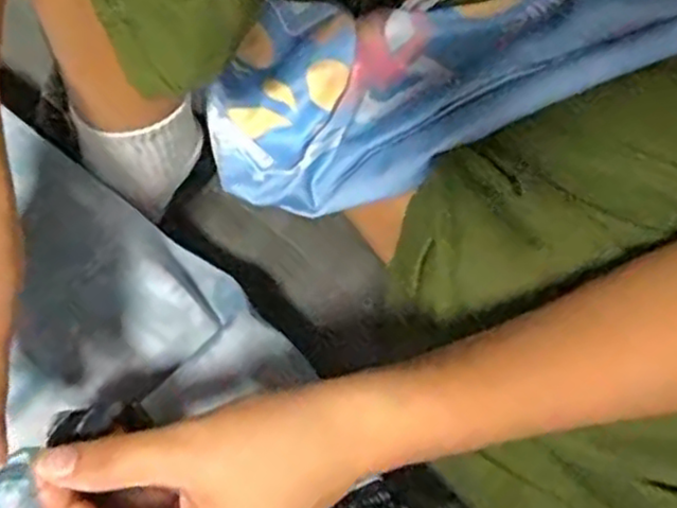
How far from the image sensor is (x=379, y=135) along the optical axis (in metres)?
0.418

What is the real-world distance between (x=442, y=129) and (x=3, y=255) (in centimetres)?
23.4

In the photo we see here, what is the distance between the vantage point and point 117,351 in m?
0.376

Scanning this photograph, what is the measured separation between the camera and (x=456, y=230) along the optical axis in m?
0.390

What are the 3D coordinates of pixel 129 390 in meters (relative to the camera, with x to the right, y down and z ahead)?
(-0.107, 0.068, 0.371)

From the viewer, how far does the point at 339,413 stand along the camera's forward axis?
0.895 feet

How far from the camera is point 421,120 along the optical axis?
0.404 m

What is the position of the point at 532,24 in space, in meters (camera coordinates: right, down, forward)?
(0.107, -0.128, 0.405)

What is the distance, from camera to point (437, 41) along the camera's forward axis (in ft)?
1.430

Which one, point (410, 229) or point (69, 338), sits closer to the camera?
point (69, 338)

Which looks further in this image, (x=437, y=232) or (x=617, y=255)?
(x=437, y=232)

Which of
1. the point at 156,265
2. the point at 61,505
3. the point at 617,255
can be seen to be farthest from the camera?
the point at 156,265

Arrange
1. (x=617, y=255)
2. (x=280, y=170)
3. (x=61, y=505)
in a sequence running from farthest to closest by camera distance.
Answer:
(x=280, y=170), (x=617, y=255), (x=61, y=505)

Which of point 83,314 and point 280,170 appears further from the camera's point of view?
point 280,170

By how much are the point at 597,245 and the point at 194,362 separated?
0.203 m

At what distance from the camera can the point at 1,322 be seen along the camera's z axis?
0.264 meters

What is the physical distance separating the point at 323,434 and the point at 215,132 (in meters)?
0.258

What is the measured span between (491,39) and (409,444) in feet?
0.807

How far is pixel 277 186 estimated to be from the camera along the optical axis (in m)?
0.463

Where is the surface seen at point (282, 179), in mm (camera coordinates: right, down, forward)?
(-37, -48, 462)

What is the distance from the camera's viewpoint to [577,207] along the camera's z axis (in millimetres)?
375

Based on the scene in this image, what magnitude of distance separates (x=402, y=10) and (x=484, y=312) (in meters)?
0.193

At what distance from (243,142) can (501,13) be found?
17.5 cm
